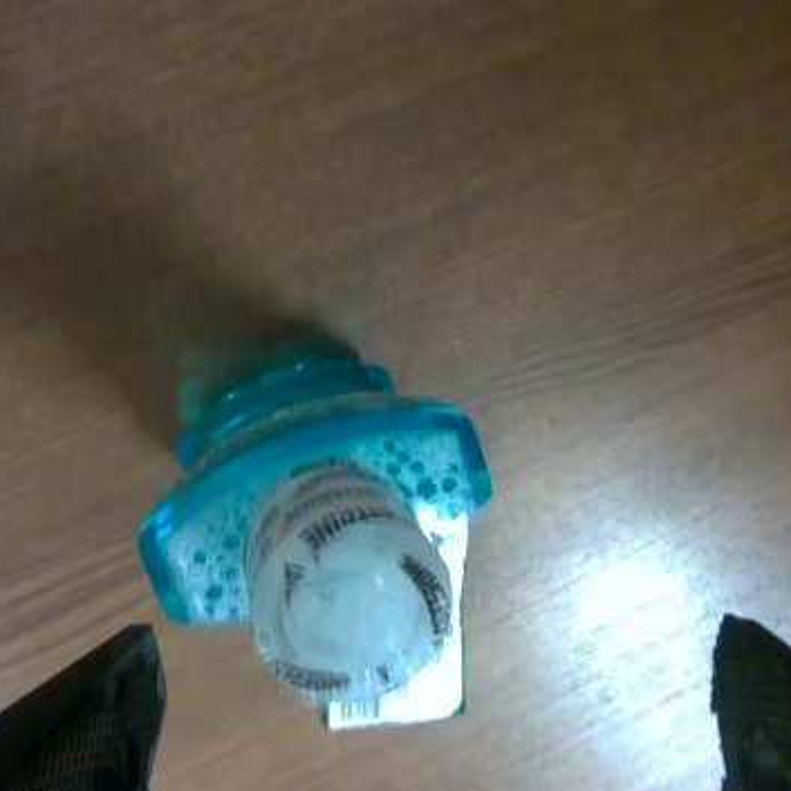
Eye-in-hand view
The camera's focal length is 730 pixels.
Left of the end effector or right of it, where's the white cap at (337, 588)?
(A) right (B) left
(B) left
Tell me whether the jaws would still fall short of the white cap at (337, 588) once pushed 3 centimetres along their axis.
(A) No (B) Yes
(A) No
